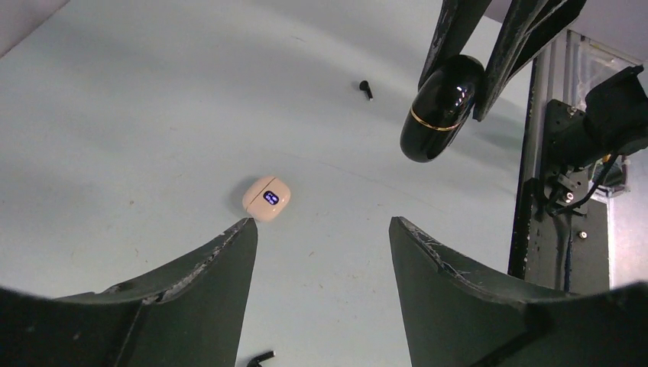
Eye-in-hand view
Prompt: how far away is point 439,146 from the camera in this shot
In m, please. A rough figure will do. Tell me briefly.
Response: In camera coordinates, point 439,146 has a depth of 0.14 m.

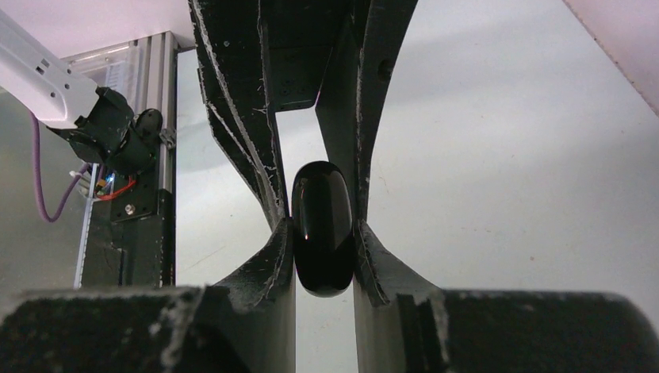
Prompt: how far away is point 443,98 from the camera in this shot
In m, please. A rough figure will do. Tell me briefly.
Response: In camera coordinates, point 443,98 has a depth of 0.54 m.

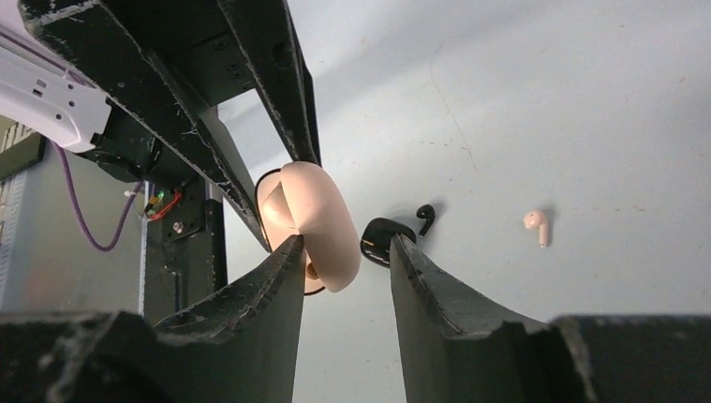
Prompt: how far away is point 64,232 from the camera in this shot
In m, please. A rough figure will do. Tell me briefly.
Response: In camera coordinates, point 64,232 has a depth of 0.66 m.

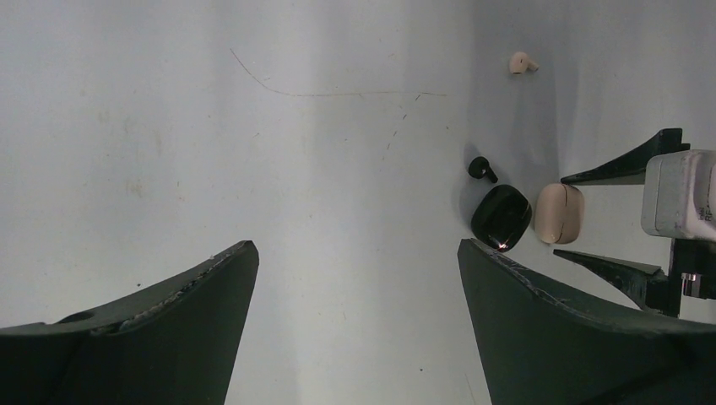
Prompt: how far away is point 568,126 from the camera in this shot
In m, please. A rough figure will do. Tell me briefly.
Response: In camera coordinates, point 568,126 has a depth of 0.34 m.

